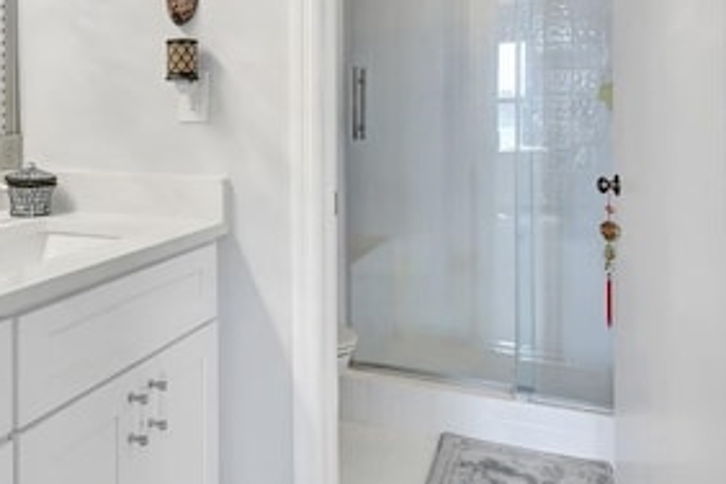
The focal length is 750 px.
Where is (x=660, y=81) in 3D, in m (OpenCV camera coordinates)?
(0.70, -0.40, 1.93)

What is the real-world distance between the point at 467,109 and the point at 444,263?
25.6 inches

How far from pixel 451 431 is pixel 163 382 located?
5.38 ft

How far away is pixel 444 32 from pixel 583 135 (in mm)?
678

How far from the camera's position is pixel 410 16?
316 centimetres

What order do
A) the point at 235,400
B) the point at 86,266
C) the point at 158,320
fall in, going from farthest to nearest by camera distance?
the point at 235,400 > the point at 158,320 > the point at 86,266

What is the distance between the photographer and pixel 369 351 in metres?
3.30

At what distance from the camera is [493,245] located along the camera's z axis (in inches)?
126

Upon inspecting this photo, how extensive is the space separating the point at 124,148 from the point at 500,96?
1.72m

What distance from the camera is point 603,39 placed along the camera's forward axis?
2.94m

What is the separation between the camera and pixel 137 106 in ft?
6.01

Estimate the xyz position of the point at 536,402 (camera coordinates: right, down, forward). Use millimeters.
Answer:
(590, 560, 2918)

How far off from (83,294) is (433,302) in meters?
2.16

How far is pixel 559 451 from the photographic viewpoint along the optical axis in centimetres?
284

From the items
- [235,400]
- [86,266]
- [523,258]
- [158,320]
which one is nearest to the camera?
[86,266]

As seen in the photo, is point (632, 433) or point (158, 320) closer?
point (158, 320)

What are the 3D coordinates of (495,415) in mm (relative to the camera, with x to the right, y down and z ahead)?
(448, 613, 2924)

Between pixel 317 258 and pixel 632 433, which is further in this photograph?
pixel 632 433

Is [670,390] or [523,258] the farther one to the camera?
[523,258]

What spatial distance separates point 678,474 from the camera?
196 centimetres

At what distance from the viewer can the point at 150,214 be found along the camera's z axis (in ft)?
6.07

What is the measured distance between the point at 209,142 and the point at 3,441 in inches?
35.4

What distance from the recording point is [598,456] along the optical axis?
9.23 ft
